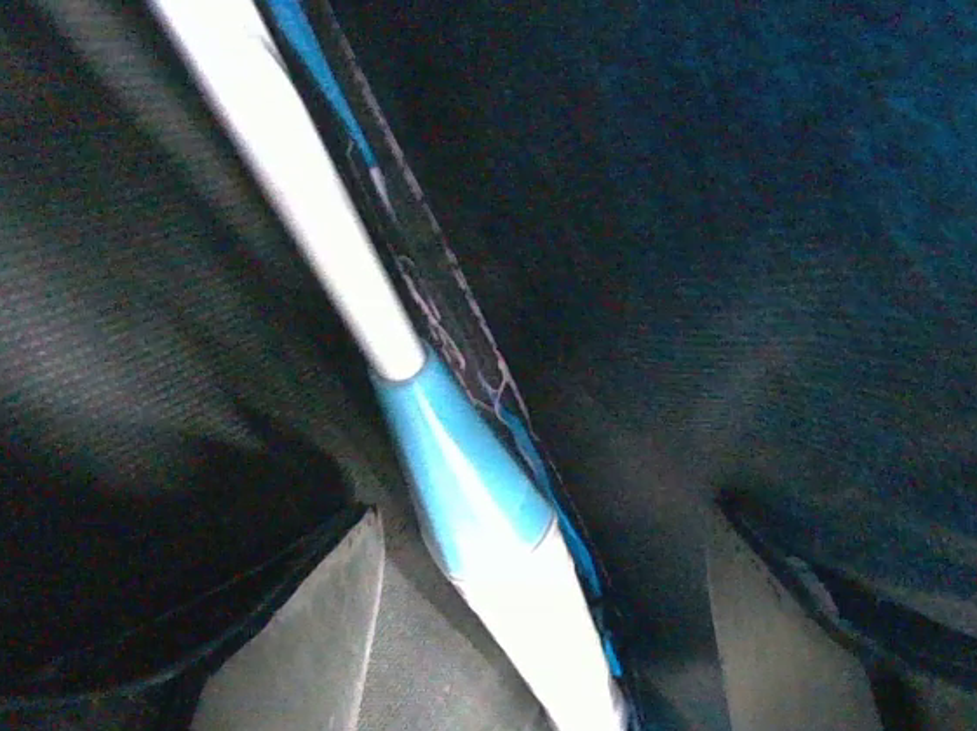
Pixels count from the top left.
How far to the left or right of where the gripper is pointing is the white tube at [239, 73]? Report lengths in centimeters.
left 4.0 cm

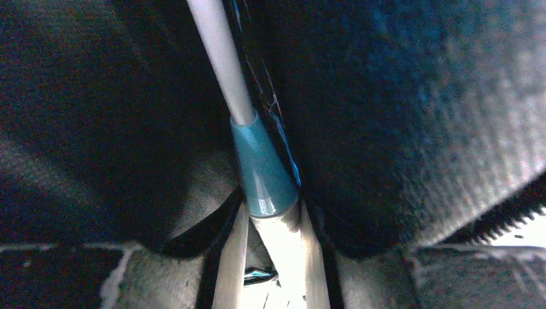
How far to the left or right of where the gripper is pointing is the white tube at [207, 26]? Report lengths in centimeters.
left 1.9 cm

